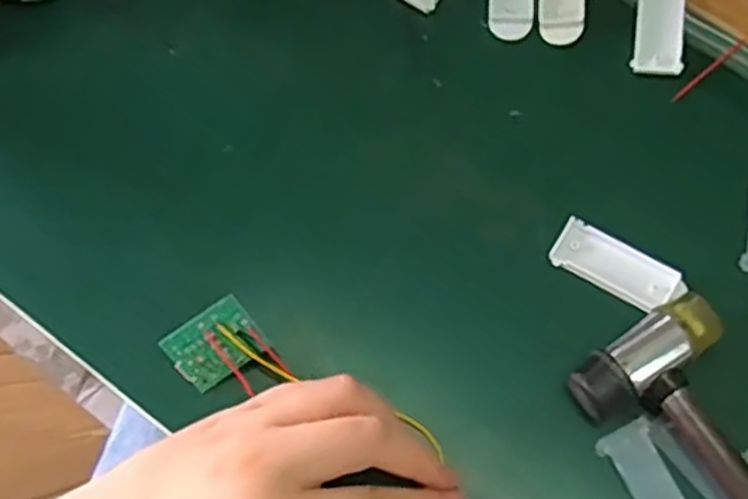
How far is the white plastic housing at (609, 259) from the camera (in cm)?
33.2
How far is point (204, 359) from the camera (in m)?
0.316
